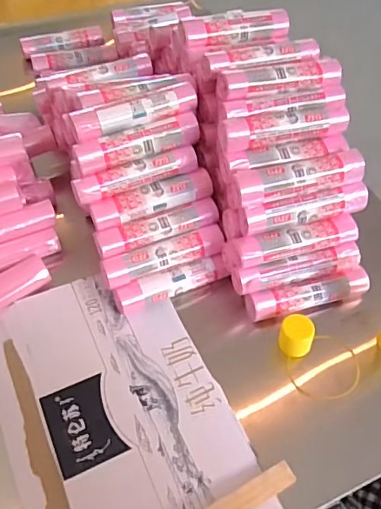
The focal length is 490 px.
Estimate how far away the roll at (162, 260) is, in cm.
46.8
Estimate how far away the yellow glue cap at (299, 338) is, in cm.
44.9
